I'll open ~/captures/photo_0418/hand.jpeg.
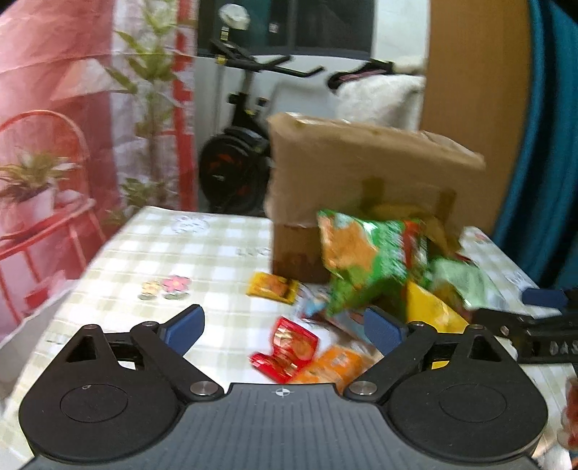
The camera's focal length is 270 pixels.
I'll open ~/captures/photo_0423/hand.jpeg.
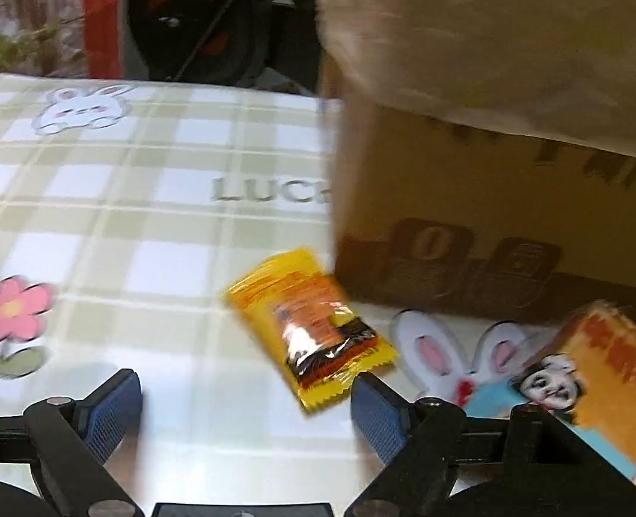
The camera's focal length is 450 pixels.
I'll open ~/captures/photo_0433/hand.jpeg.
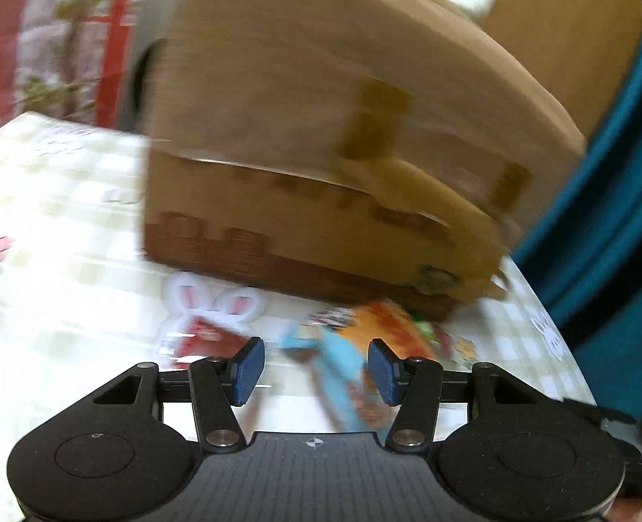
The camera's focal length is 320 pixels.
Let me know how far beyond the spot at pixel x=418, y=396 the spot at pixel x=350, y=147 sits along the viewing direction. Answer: 86 millimeters
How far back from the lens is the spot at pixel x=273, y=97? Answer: 141 millimeters
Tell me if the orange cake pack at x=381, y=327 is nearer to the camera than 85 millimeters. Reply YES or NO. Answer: NO
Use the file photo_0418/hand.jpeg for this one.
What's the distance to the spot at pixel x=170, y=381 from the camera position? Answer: 61 millimeters
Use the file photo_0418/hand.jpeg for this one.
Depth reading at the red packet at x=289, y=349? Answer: 272 millimeters
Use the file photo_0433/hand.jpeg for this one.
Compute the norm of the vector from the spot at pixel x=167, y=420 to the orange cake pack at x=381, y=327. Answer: 145 millimeters
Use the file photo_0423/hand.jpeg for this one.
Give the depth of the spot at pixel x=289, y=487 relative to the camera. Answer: 142 millimeters
